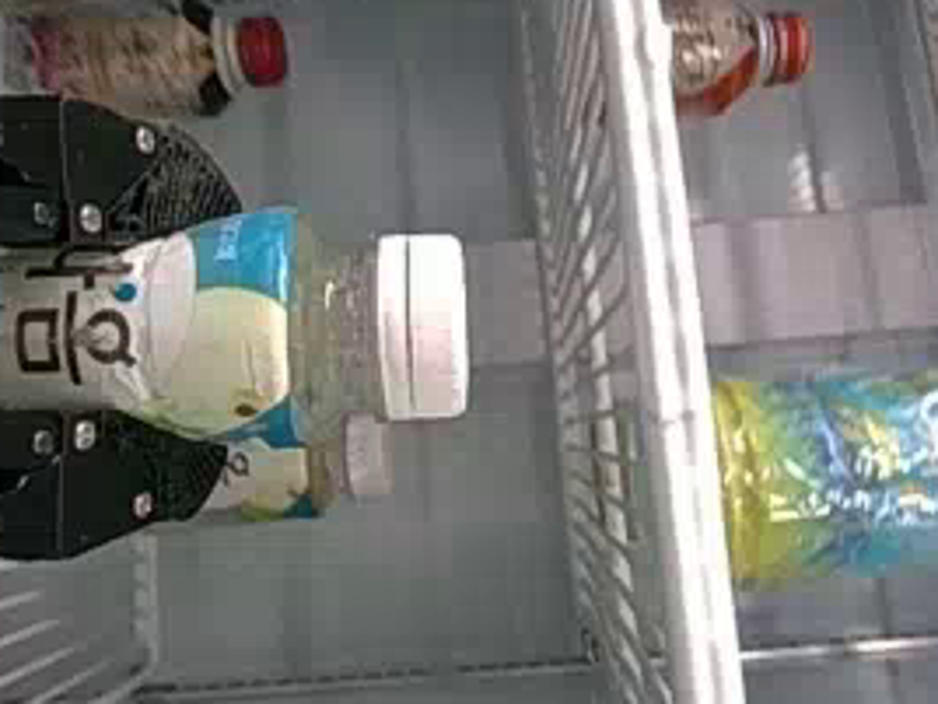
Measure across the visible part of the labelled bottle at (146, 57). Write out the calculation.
Real size ≈ 12.7 cm
Edge pixels: (33, 57), (285, 57)
Size in the image = 285 - 33 = 252 px
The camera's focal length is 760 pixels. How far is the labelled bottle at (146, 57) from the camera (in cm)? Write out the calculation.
Depth = focal length * real size / size in the image = 760 * 12.7 / 252 = 38.3 cm
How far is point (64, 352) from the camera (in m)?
0.139
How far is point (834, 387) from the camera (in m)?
0.229
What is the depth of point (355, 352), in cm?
15.5
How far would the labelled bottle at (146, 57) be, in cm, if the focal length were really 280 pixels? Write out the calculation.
Depth = focal length * real size / size in the image = 280 * 12.7 / 252 = 14.1 cm
